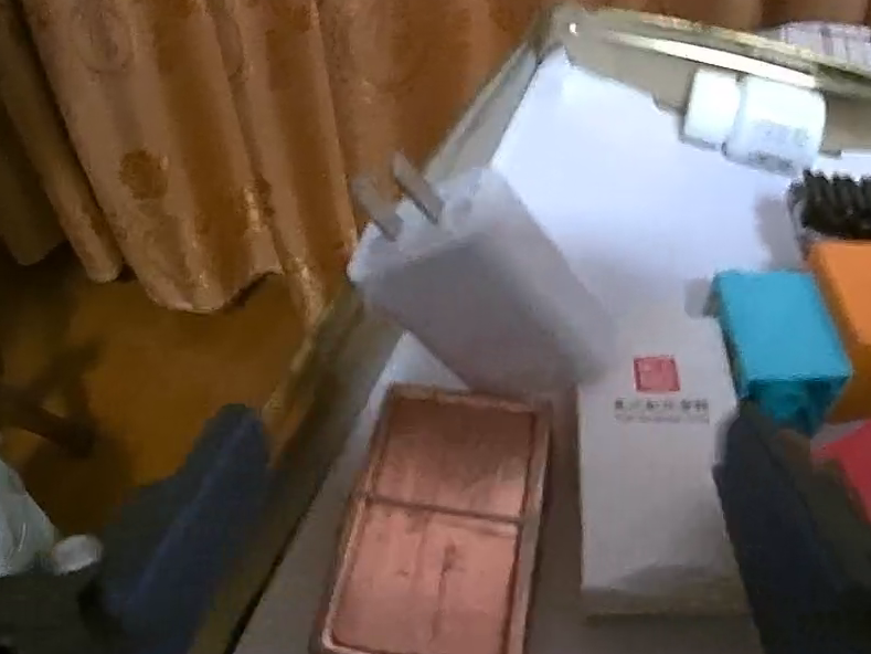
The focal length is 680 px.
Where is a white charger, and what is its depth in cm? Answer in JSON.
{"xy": [478, 276], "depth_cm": 13.8}
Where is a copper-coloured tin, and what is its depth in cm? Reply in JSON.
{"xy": [434, 541], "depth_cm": 13.2}
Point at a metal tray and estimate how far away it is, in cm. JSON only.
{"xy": [743, 44], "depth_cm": 27.0}
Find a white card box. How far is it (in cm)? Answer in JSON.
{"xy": [655, 475], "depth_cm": 13.6}
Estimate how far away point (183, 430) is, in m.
0.84
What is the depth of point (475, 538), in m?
0.13
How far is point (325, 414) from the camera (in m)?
0.15
